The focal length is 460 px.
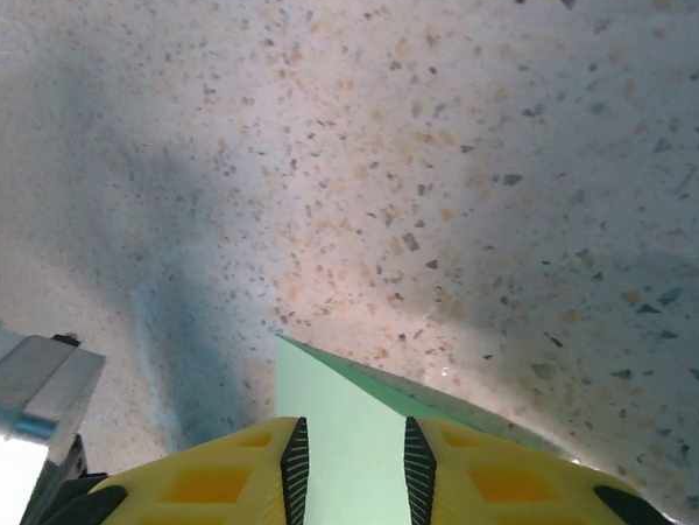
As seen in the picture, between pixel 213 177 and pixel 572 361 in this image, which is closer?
pixel 572 361

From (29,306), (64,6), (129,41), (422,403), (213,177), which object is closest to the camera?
(422,403)

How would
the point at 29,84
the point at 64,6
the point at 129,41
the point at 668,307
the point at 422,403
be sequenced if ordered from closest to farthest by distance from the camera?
the point at 668,307, the point at 422,403, the point at 129,41, the point at 64,6, the point at 29,84

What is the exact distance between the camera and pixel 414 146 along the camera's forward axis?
0.103 metres

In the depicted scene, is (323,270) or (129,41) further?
(129,41)

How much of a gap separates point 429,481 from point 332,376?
2.60 inches

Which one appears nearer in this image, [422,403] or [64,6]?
[422,403]

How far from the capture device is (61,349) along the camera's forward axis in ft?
0.458

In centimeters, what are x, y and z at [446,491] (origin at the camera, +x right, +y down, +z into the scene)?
(1.3, 3.1, 6.1)

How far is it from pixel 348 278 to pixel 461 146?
48 millimetres

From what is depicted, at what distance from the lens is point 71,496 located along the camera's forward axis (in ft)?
0.527

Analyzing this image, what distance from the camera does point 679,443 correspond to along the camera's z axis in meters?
0.078

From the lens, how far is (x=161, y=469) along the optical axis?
0.219 ft

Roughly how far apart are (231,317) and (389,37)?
0.113 m

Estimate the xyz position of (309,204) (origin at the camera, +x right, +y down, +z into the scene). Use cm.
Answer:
(-1.1, -1.6, 13.1)

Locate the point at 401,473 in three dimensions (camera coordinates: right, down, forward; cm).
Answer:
(1.4, 5.8, 12.4)

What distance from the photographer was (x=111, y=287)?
25.3 cm

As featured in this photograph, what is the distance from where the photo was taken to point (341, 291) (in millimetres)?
128

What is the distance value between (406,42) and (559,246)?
0.055 metres

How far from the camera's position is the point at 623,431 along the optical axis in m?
0.084

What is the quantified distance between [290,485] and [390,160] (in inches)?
2.85

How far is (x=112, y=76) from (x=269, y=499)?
0.204 meters

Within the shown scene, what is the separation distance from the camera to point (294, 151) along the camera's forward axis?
0.429ft
